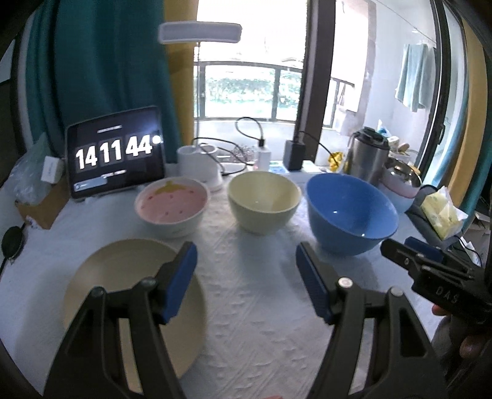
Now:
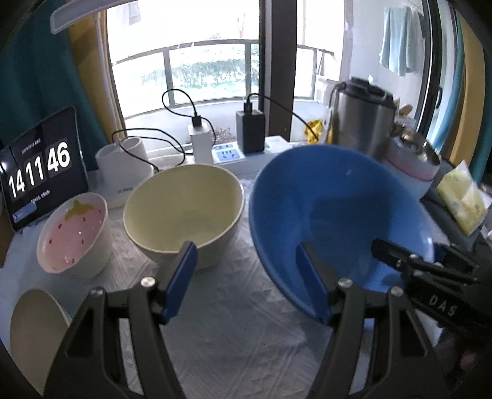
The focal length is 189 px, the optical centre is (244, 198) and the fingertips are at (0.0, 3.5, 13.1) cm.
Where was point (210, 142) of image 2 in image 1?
[270, 159]
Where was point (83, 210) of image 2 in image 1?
[172, 189]
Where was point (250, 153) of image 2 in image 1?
[292, 170]
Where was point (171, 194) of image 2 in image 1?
[250, 188]
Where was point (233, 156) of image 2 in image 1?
[281, 171]
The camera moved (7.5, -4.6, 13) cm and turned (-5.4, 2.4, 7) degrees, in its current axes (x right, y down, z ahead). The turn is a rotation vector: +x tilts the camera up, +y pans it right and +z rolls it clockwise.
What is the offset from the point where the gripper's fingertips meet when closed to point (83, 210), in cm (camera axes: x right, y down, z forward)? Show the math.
Match in image 1: (172, 189)
Lens distortion: too large to triangulate
Depth ≈ 18.4 cm
Right of the camera ≈ -21.7 cm
Down from the camera ≈ 1.7 cm
From the fingertips = (right, down, depth) − fingertips = (-21.7, 1.7, 18.4) − (0.0, 3.5, 13.1) = (-21.7, -1.8, 5.3) cm
Between the fingers? no
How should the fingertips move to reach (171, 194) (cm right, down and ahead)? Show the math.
Match in image 1: (250, 188)
Lens distortion: small
Corrected for the turn = (250, 188) rotated by (5.4, -2.4, -7) degrees = (240, 170)
Parallax in x = 240 − 171 = 69 px
Pixels from centre = 240 − 244 = -4 px
Depth = (focal length × move right − pixels from centre × move ahead) / parallax = (189 × 7.5 − (-4) × 13) / 69 = (1417.5 − (-52)) / 69 = 1469.5 / 69 = 21.3 cm
Right of the camera ≈ -8.7 cm
Down from the camera ≈ -0.4 cm
From the fingertips = (right, down, depth) − fingertips = (-8.7, -0.4, 21.3) − (0.0, 3.5, 13.1) = (-8.7, -3.9, 8.2) cm
Between the fingers? no
